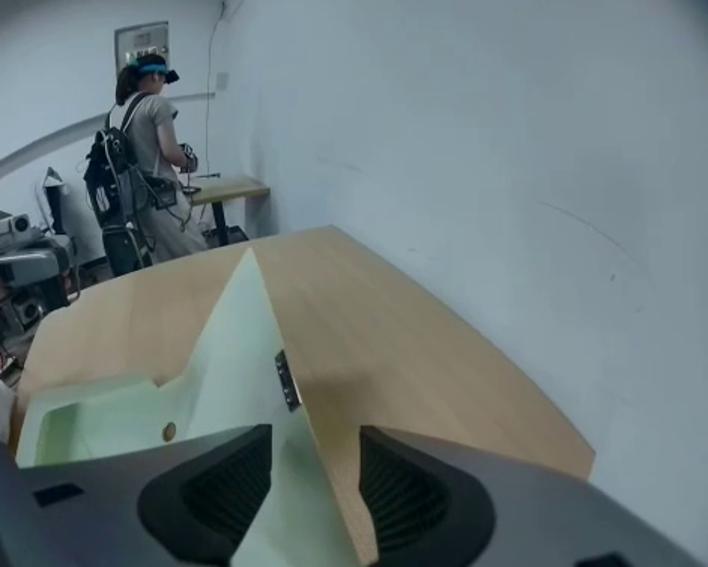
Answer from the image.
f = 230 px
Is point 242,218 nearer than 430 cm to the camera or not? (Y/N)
Y.
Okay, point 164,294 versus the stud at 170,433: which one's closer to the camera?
stud at 170,433
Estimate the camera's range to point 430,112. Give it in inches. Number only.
19.0
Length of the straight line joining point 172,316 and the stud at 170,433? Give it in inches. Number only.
10.6
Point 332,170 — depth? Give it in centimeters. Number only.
83.1
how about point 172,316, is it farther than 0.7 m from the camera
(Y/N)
N.
